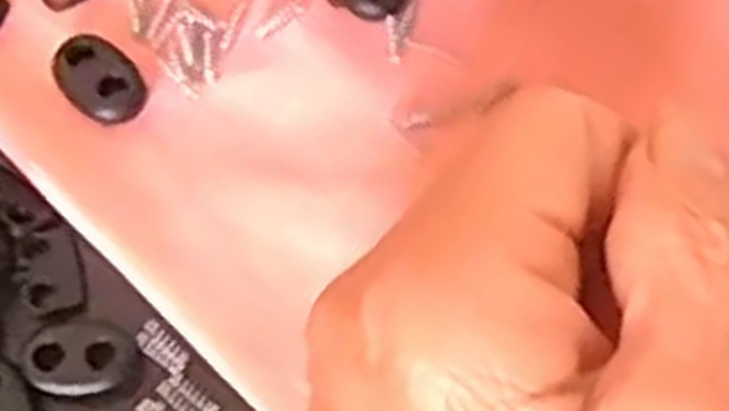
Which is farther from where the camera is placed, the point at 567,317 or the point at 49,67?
the point at 49,67

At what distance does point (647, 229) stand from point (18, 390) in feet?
0.423

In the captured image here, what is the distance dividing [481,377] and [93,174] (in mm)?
117

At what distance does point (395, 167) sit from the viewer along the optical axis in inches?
10.30

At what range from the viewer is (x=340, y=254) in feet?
0.838

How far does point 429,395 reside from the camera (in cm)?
17.6

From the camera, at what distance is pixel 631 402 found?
0.170m

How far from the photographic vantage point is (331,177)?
262mm

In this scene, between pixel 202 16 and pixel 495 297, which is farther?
pixel 202 16

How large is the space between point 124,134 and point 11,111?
2.3 cm

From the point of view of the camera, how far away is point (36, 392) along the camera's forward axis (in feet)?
0.812

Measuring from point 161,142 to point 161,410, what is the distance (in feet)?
0.183

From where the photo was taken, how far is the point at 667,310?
17.6 cm

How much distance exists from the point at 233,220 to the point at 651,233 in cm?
10.1

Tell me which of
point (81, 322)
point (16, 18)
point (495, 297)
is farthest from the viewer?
point (16, 18)

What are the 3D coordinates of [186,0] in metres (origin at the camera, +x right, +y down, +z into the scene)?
(-0.038, -0.044, 0.276)

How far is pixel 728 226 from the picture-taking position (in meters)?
0.182

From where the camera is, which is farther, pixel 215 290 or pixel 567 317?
pixel 215 290

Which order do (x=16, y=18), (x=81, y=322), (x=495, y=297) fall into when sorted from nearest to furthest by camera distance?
(x=495, y=297) → (x=81, y=322) → (x=16, y=18)

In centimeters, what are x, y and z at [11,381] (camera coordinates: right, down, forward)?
(-6.8, 3.4, 24.7)

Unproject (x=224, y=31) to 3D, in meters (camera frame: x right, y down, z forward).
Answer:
(-0.030, -0.037, 0.274)

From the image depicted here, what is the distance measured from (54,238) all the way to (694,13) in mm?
142

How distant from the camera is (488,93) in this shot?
0.269 m
